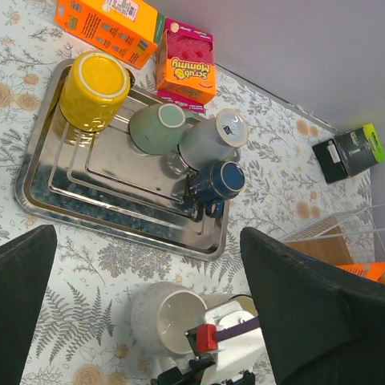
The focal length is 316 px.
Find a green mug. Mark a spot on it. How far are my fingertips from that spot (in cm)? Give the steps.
Where the fingertips would meet: pixel (147, 233), depth ~ 14.9 cm
Green mug: pixel (156, 127), depth ~ 48.7 cm
Ahead = object depth - fingertip depth = 48.7 - 14.9 = 33.8 cm
Right of the fingertips ~ 1.2 cm
Down from the fingertips ~ -12.2 cm
Distance = sqrt(ahead**2 + right**2 + down**2) = sqrt(33.8**2 + 1.2**2 + (-12.2)**2) = 36.0 cm
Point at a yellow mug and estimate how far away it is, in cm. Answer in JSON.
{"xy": [92, 88], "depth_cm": 41.4}
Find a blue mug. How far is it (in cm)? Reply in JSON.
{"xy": [217, 181], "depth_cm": 48.8}
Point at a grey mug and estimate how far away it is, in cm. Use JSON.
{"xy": [217, 136], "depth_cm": 49.5}
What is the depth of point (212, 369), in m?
0.26
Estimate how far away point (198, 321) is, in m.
0.27
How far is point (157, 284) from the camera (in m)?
0.43
